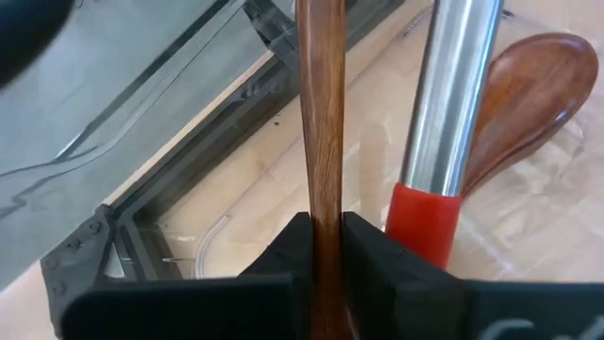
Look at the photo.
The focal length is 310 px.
How far left or right should I steer the arm to line up with the dark brown wooden spoon at (506,135)? right: 7 centimeters
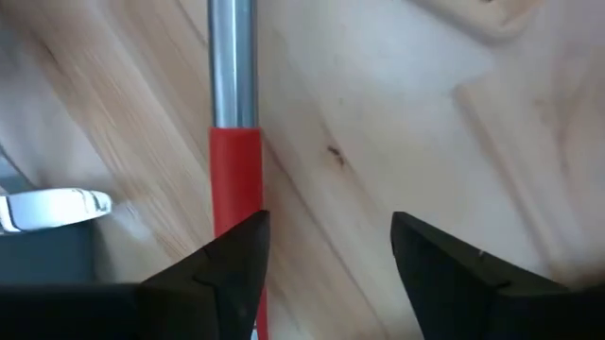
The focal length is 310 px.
How far left or right should I steer the arm to line up with the metal shaft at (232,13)? left: 4 centimeters
